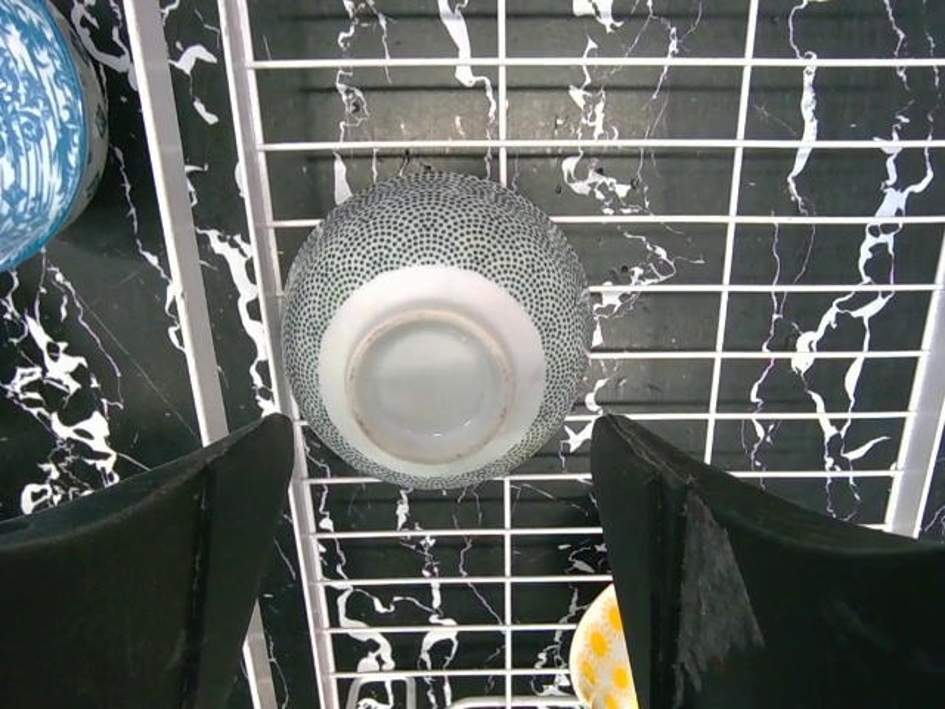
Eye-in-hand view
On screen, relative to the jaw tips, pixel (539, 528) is lower.
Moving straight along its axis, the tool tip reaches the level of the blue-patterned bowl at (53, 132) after 10 cm.
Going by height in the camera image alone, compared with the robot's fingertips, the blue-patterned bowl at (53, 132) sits higher.
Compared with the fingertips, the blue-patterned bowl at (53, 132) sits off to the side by 13 cm left.
